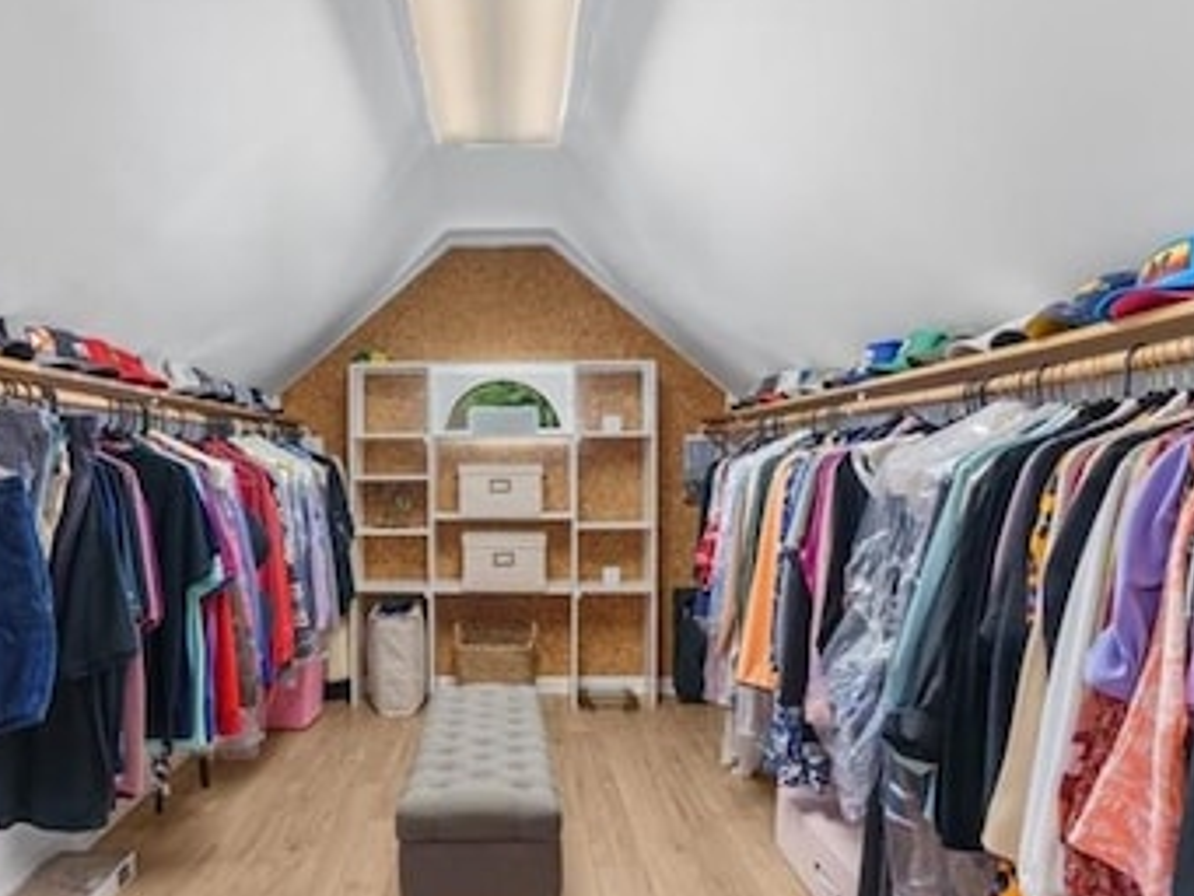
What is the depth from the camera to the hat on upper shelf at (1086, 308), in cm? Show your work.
Edges: (1027, 335), (1136, 275)
True span parallel to the image plane ~ 23.9 cm
Span in the image = sqrt((1136 - 1027)**2 + (335 - 275)**2) = 124 px
Focal length ~ 880 px
Distance = focal length * true span / span in the image = 880 * 23.9 / 124 = 169.6 cm
